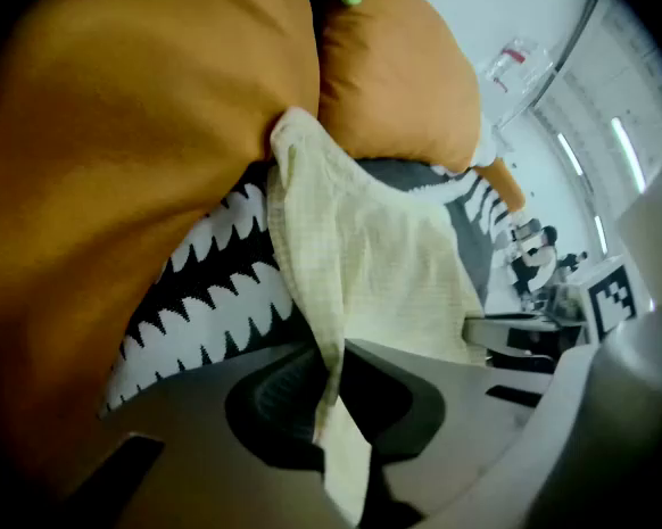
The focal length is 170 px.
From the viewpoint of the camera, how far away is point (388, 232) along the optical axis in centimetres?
16.7

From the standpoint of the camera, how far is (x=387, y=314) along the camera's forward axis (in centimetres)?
15.5

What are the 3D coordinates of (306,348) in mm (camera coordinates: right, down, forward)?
(-14, 48, 93)

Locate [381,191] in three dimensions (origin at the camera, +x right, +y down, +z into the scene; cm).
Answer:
(5.4, -7.7, 16.9)

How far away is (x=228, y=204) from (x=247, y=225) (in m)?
0.03

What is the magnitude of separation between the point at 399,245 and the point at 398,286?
0.04 meters

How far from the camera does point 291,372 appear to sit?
74 millimetres

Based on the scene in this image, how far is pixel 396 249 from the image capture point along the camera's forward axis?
0.17m

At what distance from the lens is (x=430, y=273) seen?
0.18 m

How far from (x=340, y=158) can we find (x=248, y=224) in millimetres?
103

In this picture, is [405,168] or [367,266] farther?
[405,168]

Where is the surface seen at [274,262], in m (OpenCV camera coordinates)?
(-0.043, -0.002, 0.128)

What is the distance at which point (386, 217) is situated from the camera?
0.553 feet

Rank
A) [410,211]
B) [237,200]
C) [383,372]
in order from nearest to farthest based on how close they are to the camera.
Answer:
[383,372], [237,200], [410,211]

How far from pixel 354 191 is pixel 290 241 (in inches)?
3.19

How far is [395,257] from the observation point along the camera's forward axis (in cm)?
16.5

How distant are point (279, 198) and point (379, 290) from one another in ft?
0.39

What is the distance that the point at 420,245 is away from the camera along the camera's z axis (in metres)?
0.18

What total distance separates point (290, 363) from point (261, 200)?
122 millimetres

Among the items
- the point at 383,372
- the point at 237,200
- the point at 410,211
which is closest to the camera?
the point at 383,372

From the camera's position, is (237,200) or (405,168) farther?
(405,168)

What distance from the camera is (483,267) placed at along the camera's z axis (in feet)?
0.92

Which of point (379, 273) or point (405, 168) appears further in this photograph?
point (405, 168)
